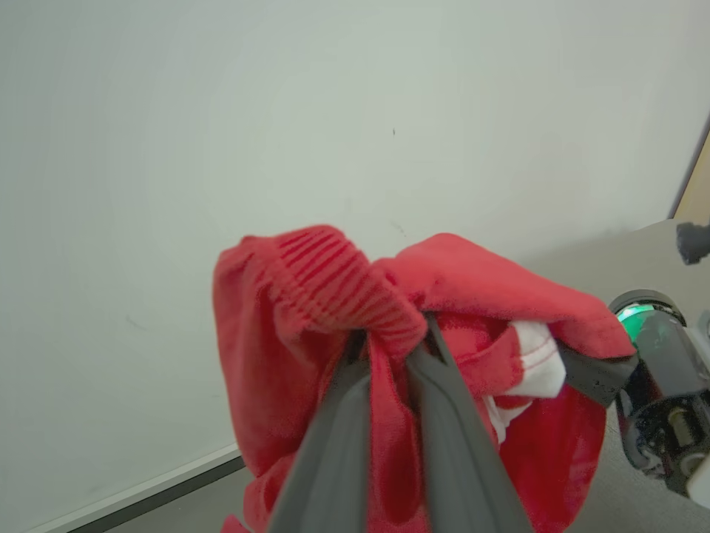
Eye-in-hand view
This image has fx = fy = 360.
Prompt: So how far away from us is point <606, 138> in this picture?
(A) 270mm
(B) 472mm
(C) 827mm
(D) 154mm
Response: C

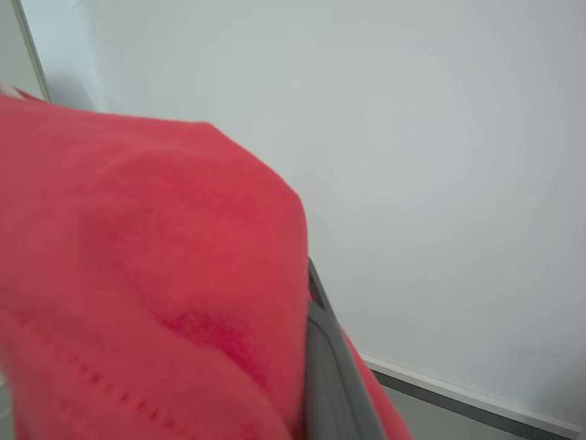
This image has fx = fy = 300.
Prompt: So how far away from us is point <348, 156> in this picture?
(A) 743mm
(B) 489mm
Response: B

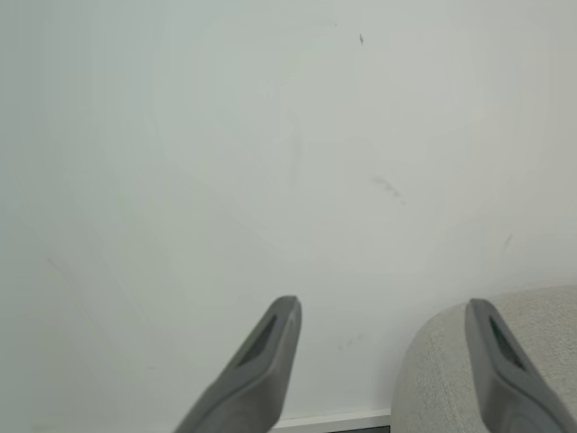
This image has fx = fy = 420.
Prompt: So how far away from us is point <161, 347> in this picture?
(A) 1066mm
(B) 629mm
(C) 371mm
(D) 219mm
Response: B

